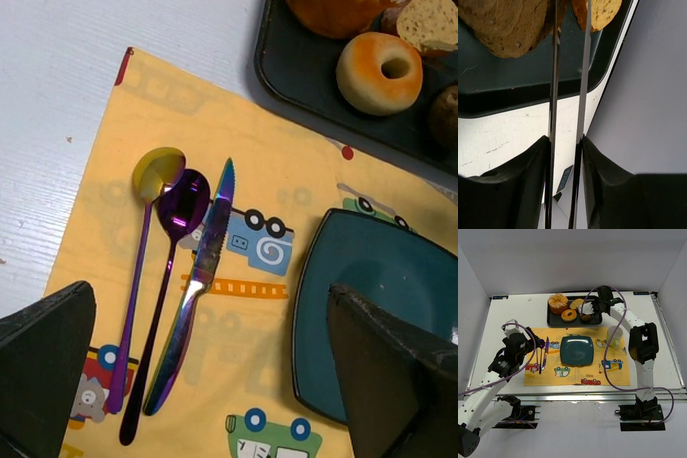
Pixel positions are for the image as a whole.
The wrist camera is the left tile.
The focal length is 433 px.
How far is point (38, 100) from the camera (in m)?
0.327
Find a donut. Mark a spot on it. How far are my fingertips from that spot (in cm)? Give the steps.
Where the fingertips would meet: at (209, 293), depth ≈ 14.9 cm
Donut: at (379, 73), depth ≈ 41.2 cm
Forward = object depth - fingertip depth = 41.2 - 14.9 = 26.3 cm
Right of the fingertips ≈ 15.4 cm
Down from the fingertips ≈ -18.2 cm
Distance = √(forward² + right² + down²) = √(26.3² + 15.4² + (-18.2)²) = 35.5 cm
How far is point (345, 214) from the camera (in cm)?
38.5
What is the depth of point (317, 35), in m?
0.440
